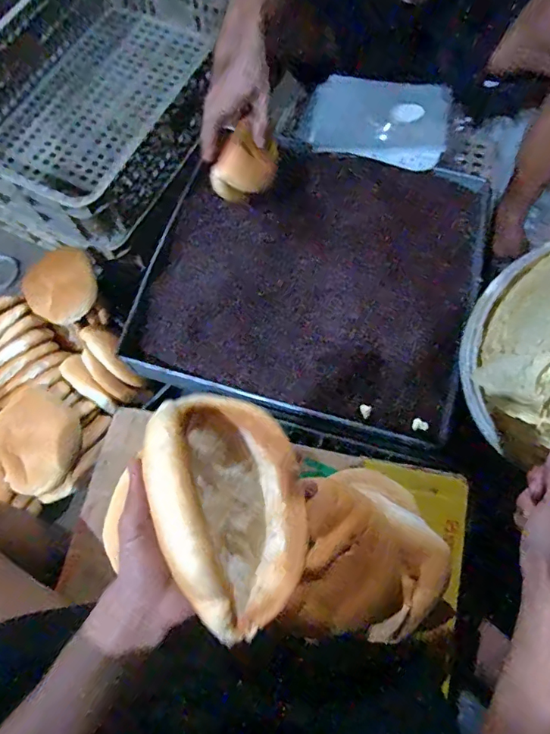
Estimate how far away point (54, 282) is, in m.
0.923
